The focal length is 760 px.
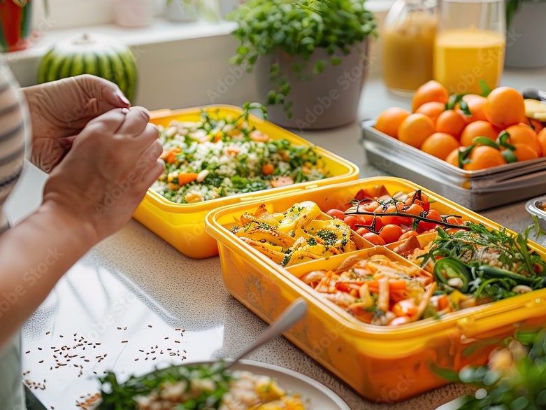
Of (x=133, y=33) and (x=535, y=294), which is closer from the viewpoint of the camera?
(x=535, y=294)

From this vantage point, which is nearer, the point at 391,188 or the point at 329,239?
the point at 329,239

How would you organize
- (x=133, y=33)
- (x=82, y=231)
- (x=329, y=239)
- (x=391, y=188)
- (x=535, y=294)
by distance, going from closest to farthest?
(x=82, y=231)
(x=535, y=294)
(x=329, y=239)
(x=391, y=188)
(x=133, y=33)

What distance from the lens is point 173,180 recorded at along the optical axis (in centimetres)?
131

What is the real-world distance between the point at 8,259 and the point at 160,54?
124 cm

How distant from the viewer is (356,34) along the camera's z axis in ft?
5.32

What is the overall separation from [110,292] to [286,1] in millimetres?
822

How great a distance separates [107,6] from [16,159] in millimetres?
1411

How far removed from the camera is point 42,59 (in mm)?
1640

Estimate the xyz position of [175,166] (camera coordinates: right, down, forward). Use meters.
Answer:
(-0.18, -0.07, 1.36)

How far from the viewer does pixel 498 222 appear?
4.20 feet

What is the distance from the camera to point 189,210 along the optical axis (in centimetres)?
116

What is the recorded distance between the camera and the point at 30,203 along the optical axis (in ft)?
4.62

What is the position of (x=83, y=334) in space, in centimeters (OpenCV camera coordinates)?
(-25, 17, 100)

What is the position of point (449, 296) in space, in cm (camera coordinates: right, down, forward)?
(21, 11, 87)

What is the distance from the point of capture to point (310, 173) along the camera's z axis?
1370 millimetres

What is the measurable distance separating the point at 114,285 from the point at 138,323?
13 centimetres

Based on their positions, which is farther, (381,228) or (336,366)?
(381,228)

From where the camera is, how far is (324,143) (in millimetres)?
1663

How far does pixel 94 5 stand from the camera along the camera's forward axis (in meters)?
1.99

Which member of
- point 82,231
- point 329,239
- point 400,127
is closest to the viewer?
point 82,231

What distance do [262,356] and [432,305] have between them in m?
0.23

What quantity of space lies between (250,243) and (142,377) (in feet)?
0.94
